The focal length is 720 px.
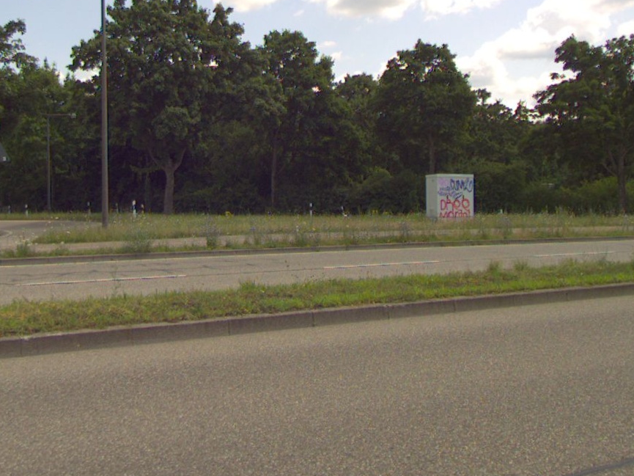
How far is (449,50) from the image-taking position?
170ft

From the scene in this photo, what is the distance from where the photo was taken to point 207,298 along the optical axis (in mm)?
7169

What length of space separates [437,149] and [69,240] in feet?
165

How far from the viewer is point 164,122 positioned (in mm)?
39680

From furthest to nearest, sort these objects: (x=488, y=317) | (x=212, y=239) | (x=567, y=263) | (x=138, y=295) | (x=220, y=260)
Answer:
(x=212, y=239)
(x=220, y=260)
(x=567, y=263)
(x=488, y=317)
(x=138, y=295)

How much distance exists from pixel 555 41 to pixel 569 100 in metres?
3.96

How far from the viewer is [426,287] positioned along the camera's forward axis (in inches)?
342

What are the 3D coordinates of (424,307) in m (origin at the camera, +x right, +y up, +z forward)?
(1.13, -0.71, 8.28)

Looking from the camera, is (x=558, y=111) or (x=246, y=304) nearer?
(x=246, y=304)

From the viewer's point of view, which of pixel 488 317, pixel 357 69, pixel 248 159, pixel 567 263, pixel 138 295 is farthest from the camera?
pixel 357 69

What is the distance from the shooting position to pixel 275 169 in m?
58.3

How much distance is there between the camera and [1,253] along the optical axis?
14091 millimetres

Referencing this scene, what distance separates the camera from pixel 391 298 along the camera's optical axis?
8276mm

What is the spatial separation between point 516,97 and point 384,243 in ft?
167

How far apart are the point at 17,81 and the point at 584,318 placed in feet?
100

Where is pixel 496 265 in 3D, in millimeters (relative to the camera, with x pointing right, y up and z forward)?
(2395, -341, 10520)

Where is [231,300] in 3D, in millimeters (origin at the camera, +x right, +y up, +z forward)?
(-856, -592, 7159)

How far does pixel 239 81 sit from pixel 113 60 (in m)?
7.83

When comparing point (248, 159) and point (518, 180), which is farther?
point (248, 159)

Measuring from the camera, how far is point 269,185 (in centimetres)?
5586

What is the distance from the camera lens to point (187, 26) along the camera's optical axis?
4270 cm

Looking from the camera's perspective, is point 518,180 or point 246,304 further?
point 518,180

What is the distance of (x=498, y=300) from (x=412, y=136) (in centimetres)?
5580
